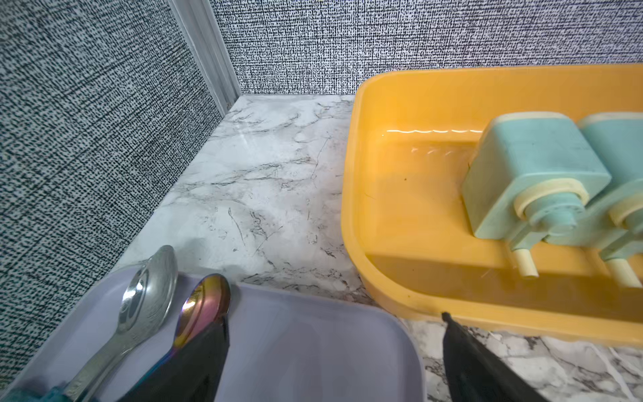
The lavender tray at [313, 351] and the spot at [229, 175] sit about twenty-one centimetres from each other.
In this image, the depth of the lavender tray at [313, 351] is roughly fifteen centimetres.
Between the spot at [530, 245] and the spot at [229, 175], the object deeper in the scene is the spot at [229, 175].
